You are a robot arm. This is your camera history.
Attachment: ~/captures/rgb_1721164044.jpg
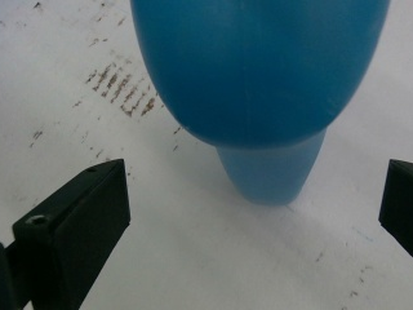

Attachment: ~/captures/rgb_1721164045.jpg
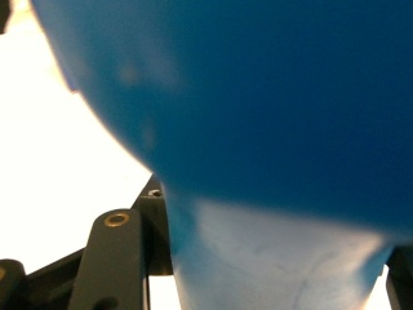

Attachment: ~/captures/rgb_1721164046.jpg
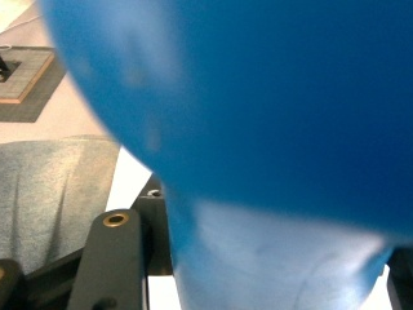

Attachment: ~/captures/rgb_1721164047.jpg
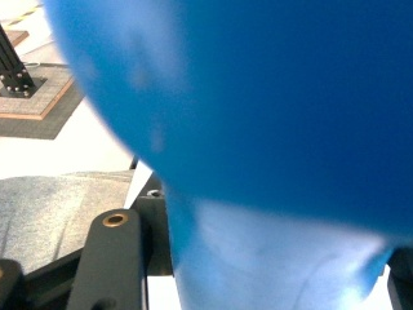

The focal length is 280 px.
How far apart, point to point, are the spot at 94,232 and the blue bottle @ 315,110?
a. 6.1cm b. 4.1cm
a
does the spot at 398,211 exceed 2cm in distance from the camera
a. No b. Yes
b
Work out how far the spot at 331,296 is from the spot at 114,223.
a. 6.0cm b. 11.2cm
a
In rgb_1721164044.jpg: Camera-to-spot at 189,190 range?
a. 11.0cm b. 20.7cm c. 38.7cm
b
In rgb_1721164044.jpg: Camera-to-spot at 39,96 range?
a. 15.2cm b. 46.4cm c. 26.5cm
c
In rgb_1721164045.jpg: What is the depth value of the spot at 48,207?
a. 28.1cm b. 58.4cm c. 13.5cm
a
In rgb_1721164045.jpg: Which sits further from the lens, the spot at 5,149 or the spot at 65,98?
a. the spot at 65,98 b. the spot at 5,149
a
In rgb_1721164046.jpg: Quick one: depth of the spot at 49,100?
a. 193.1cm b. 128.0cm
b
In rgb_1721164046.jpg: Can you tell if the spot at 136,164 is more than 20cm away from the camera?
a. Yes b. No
a
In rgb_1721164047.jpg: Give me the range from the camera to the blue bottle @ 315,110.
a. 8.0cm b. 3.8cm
b
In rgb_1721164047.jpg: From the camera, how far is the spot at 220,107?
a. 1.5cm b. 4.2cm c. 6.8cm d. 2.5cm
b
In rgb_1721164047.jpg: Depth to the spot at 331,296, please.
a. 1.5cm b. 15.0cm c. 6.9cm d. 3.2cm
c
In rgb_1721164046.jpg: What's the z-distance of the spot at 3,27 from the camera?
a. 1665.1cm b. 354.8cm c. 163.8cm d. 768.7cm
c
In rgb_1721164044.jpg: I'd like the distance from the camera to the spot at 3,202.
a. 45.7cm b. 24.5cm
b
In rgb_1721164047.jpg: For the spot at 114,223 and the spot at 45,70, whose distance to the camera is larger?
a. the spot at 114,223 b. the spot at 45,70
b
